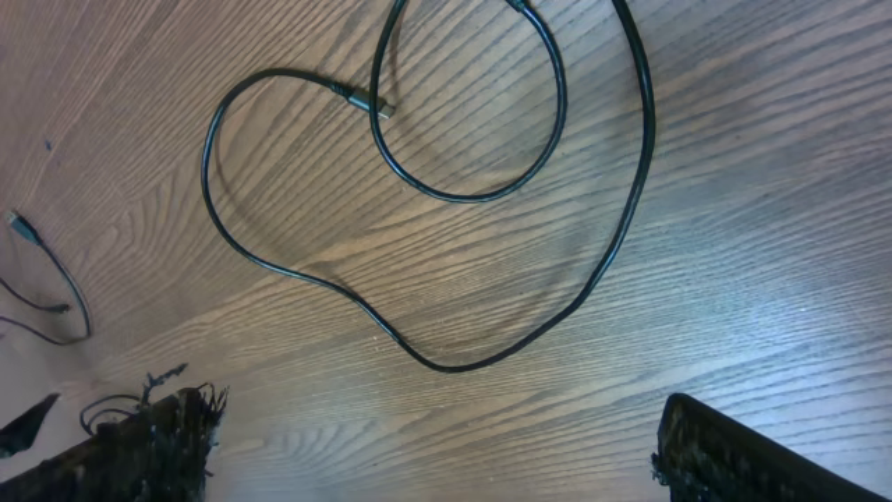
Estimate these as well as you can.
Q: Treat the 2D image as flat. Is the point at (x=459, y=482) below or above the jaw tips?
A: The point at (x=459, y=482) appears below the jaw tips in the 2D image.
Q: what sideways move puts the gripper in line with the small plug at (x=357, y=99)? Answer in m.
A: About 0.056 m left.
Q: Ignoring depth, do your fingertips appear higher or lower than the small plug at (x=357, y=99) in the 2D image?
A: In the 2D image, the fingertips appear lower than the small plug at (x=357, y=99).
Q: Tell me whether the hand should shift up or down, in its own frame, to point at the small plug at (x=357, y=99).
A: You'd move up.
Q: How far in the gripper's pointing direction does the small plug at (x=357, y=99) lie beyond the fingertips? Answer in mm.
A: Close to 230 mm.
